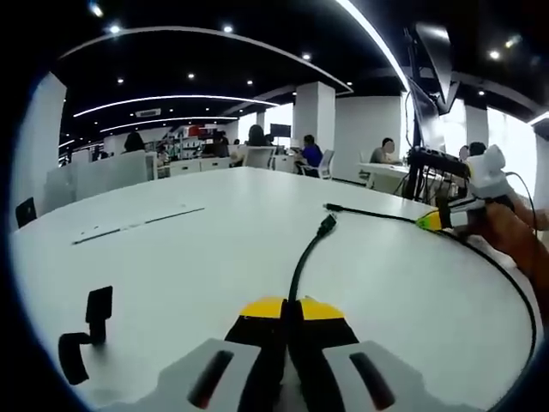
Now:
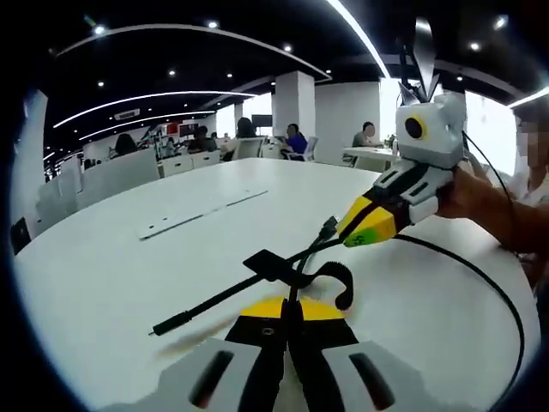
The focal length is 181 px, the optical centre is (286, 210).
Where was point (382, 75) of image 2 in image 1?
[403, 89]
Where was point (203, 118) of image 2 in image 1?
[226, 124]
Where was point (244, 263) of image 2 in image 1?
[92, 291]
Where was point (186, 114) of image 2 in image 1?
[208, 118]
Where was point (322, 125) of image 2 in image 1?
[340, 139]
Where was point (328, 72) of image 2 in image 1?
[350, 84]
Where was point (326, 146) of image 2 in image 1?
[342, 160]
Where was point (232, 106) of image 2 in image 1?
[255, 114]
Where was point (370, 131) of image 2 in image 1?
[389, 148]
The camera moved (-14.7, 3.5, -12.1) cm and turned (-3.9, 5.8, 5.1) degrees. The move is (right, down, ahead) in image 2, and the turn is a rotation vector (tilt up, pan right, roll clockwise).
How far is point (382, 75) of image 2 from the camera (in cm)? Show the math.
Same point in image 1: (403, 89)
Lens distortion: too large to triangulate
Depth by eye ≈ 321.6 cm
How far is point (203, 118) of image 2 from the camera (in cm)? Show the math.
Same point in image 1: (226, 124)
Lens distortion: too large to triangulate
Depth by eye ≈ 565.5 cm
